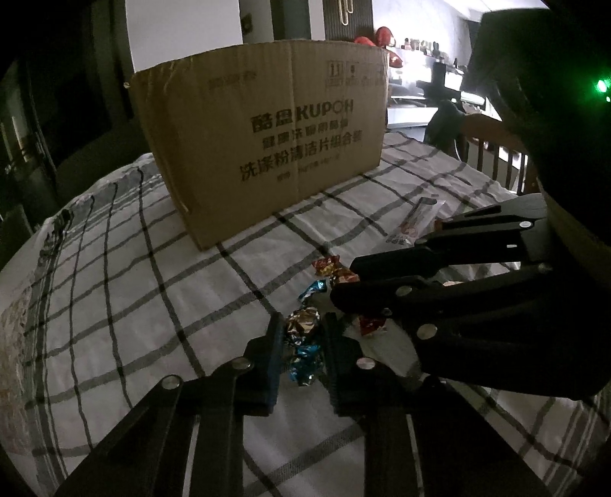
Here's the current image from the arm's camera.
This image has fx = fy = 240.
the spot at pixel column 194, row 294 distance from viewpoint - 16 cm.
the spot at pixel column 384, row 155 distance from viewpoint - 29 cm.
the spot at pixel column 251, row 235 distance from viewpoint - 19 cm.
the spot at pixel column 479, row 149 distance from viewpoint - 38 cm.
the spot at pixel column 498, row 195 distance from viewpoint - 22 cm.
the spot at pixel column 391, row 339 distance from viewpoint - 13 cm.
